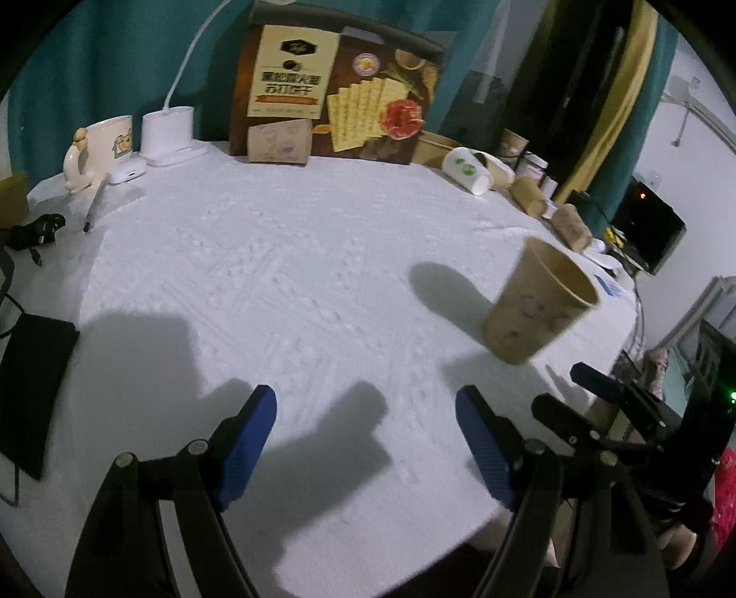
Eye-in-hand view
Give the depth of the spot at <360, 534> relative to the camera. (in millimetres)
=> About 105 millimetres.
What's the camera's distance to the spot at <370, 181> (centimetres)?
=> About 37.6 centimetres.
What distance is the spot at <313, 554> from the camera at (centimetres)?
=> About 9.3 centimetres.
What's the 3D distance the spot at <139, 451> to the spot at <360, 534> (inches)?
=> About 4.7 inches.
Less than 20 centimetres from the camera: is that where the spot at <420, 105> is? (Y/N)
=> N.
